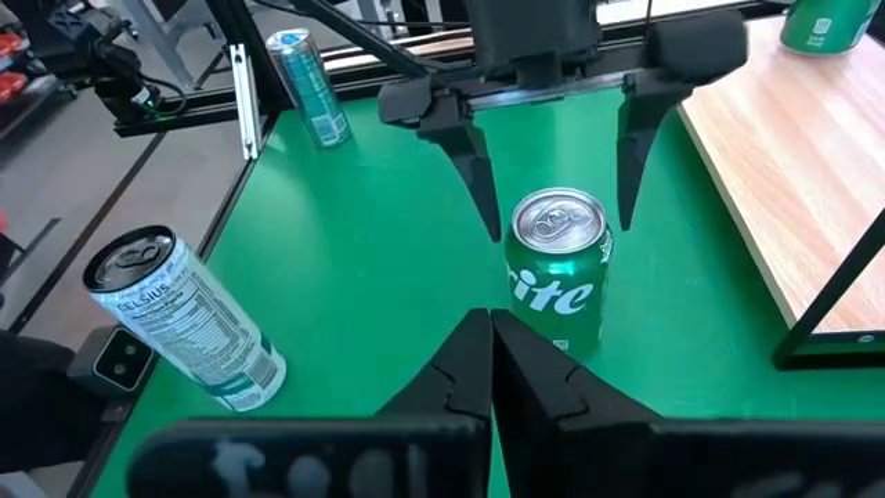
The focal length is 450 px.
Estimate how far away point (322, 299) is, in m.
0.42
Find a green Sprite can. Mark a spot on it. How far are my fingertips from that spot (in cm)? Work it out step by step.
Where the fingertips would meet: pixel (491, 328), depth ≈ 10.9 cm
Green Sprite can: pixel (560, 270), depth ≈ 25.3 cm
Ahead = object depth − fingertip depth = 25.3 − 10.9 = 14.4 cm
Right of the fingertips ≈ 5.3 cm
Down from the fingertips ≈ -0.8 cm
Distance = √(ahead² + right² + down²) = √(14.4² + 5.3² + (-0.8)²) = 15.4 cm
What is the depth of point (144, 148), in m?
2.54
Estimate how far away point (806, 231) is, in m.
0.32
